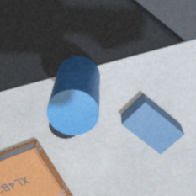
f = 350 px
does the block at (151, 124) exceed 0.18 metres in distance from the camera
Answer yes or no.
yes
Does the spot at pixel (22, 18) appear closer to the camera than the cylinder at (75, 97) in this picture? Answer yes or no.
no
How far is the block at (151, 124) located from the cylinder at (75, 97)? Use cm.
8.4
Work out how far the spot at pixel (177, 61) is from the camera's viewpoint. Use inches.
10.5
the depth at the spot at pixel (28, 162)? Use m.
0.297
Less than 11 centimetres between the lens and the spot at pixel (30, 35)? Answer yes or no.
no
